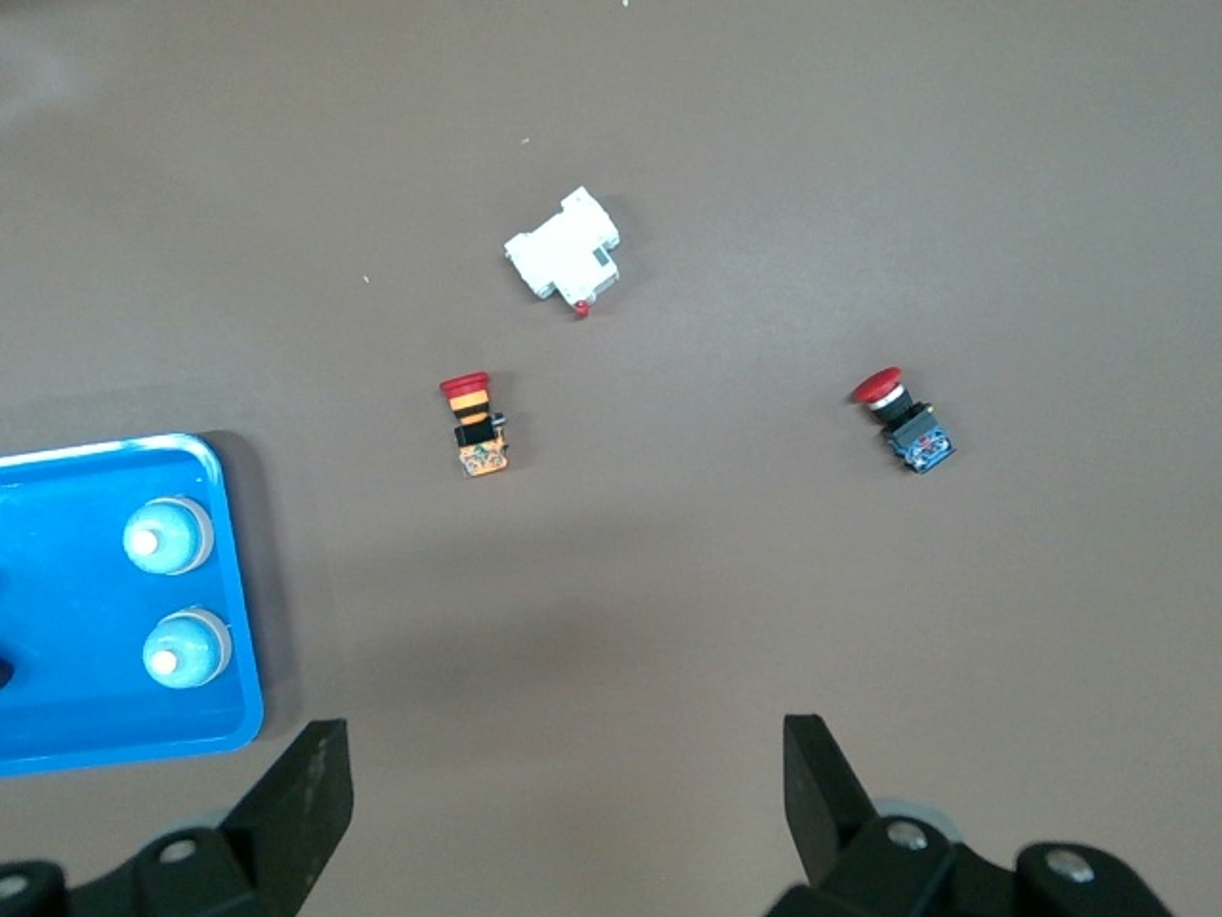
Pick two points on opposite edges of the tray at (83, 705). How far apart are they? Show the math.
Physical size ~ 26.4 cm
Opposite edges: (96, 444), (134, 761)
Size in the image = sqrt((134 - 96)**2 + (761 - 444)**2) = 319 px
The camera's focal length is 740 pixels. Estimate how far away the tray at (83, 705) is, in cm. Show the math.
Distance = focal length * physical size / size in the image = 740 * 26.4 / 319 = 61.2 cm
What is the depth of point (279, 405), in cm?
60.2
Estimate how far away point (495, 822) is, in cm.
62.3
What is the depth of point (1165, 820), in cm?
58.8
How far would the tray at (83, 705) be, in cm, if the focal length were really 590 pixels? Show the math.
Distance = focal length * physical size / size in the image = 590 * 26.4 / 319 = 48.8 cm
